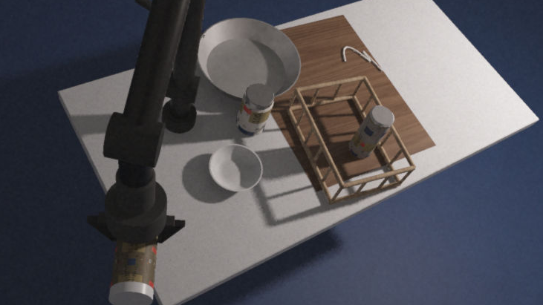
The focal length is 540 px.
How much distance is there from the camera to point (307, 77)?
1.275 meters

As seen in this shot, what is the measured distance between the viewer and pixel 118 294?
2.414 feet

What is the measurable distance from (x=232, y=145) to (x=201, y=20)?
0.322 metres

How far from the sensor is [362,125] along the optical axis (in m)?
1.120

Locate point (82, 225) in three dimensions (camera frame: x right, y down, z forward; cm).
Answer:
(-59.3, 22.9, 166.7)

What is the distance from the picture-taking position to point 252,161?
110.5 centimetres

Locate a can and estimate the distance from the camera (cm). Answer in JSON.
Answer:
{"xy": [371, 131], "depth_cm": 109.9}

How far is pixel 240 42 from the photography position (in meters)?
1.280

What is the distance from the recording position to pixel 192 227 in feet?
3.337

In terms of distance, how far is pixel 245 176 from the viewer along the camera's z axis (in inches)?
43.11

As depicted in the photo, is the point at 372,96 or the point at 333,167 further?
the point at 372,96

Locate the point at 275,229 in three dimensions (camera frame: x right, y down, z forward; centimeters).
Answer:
(0.9, 15.2, 105.3)

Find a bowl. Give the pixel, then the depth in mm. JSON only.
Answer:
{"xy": [235, 168], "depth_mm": 1100}

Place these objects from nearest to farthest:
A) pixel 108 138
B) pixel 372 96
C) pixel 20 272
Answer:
1. pixel 108 138
2. pixel 372 96
3. pixel 20 272

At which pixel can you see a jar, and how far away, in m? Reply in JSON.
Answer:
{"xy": [255, 109], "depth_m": 1.073}

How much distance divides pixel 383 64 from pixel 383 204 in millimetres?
737

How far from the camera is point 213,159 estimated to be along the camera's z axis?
1080 mm

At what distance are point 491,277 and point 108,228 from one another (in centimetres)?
154.5

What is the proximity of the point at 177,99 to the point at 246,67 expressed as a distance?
26.4 centimetres

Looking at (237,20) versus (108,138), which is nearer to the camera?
(108,138)

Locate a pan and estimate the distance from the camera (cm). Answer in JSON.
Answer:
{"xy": [245, 56], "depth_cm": 126.2}
